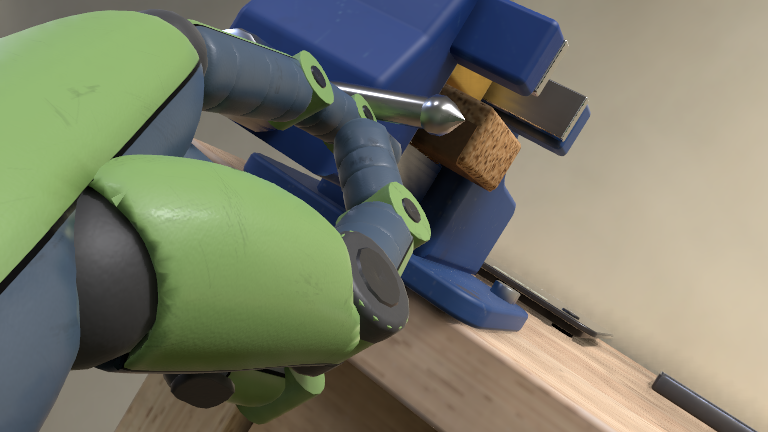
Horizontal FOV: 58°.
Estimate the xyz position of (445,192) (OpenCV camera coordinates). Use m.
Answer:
(0.032, -0.012, 0.361)

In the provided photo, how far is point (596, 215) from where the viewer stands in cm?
93.0

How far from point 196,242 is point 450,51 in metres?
0.205

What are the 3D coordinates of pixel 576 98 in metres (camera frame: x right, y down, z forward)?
(0.093, -0.057, 0.333)

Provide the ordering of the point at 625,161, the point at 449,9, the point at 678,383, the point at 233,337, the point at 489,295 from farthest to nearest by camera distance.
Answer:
the point at 625,161, the point at 678,383, the point at 489,295, the point at 449,9, the point at 233,337

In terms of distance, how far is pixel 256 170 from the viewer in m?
0.388

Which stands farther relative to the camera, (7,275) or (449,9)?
(449,9)

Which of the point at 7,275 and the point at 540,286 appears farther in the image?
the point at 540,286

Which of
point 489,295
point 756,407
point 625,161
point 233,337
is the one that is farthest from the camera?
point 625,161

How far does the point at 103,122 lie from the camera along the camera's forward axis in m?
0.085

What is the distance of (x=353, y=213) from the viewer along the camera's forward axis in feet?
0.502

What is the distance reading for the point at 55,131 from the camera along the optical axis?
0.078m

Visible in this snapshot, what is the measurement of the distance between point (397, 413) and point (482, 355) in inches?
3.64

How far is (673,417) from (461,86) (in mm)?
316

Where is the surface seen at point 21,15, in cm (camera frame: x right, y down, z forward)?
(-76.7, -42.4, 145.5)

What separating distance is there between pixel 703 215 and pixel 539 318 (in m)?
0.367

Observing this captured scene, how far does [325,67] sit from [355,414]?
22.9cm

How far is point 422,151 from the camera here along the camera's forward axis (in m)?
0.336

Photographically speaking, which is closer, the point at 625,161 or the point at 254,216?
the point at 254,216

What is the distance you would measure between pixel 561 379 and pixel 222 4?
3.546 feet

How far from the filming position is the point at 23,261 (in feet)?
0.214

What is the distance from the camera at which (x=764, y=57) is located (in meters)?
0.883

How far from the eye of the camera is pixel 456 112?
0.678ft
